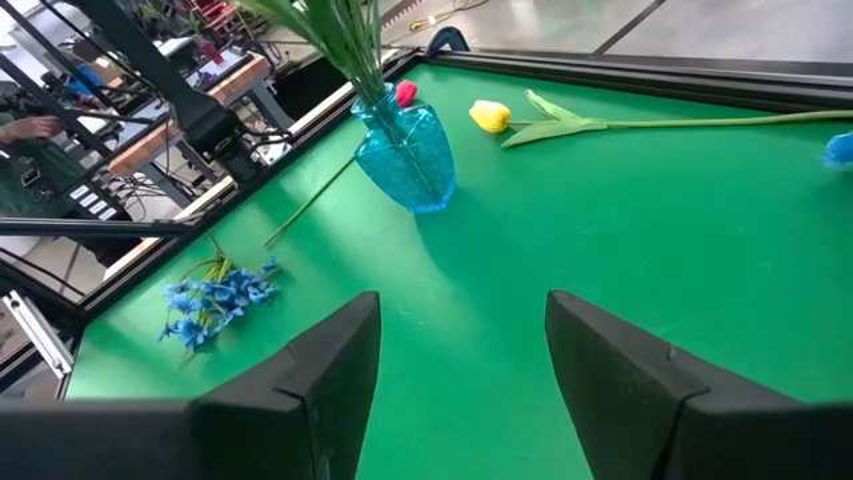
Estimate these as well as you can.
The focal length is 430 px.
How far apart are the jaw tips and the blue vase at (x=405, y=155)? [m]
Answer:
0.297 metres.
